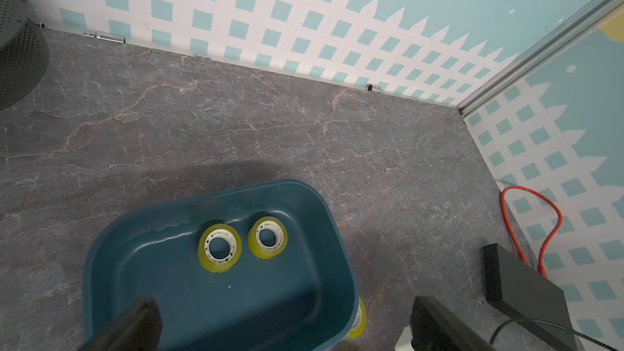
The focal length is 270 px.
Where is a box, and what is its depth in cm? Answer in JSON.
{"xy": [103, 262], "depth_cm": 23.4}
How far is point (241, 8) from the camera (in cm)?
42.4
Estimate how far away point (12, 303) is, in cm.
23.1
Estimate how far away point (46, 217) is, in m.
0.268
